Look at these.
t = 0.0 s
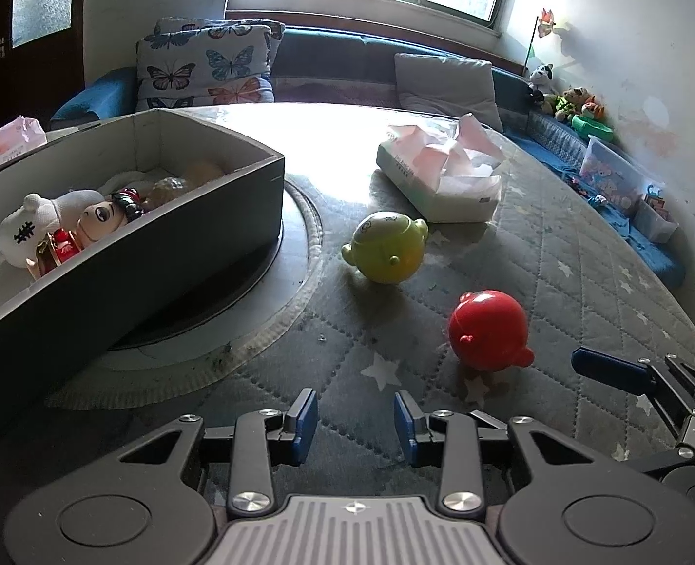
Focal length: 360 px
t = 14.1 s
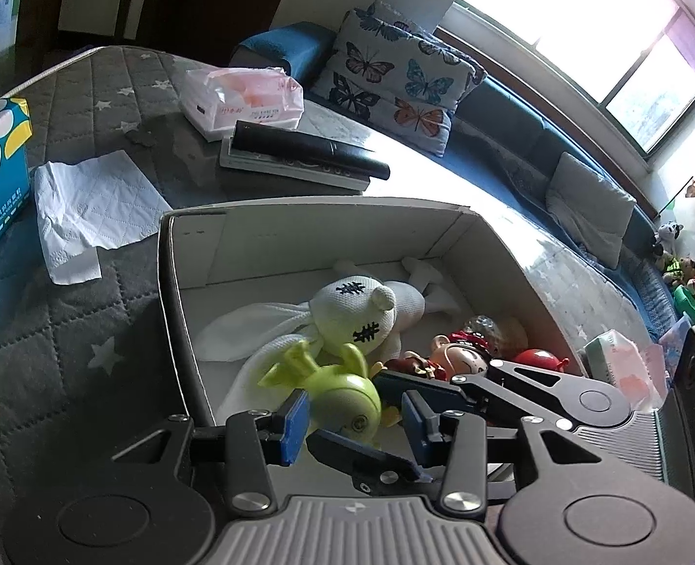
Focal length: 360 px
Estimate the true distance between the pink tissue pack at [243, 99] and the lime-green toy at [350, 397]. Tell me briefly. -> roughly 30.3 cm
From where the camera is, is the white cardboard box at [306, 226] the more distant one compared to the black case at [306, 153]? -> No
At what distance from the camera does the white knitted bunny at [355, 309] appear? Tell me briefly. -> About 21.0 cm.
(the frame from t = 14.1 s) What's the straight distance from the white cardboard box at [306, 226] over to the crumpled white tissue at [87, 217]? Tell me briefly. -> I get 17.0 cm.
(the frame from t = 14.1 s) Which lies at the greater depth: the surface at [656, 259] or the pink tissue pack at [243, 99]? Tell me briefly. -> That would be the surface at [656, 259].
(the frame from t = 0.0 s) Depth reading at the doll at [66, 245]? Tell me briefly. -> Its depth is about 17.5 cm.
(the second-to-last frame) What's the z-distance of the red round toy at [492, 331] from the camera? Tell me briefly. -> Estimated at 18.6 cm.
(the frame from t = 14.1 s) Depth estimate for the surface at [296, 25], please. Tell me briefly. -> Close to 127.1 cm.
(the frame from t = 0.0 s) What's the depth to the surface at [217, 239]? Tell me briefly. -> The surface at [217, 239] sits about 22.2 cm away.
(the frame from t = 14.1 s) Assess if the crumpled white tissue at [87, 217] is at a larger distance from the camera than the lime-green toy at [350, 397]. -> Yes
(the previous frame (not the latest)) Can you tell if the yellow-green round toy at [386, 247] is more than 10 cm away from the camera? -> Yes
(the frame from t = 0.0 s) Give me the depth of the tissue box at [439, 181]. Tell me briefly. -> 30.0 cm.
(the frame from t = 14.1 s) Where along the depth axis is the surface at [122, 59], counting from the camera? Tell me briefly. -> 38.9 cm, roughly.
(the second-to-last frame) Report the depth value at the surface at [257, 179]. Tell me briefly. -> The camera is 22.6 cm from the surface at [257, 179].
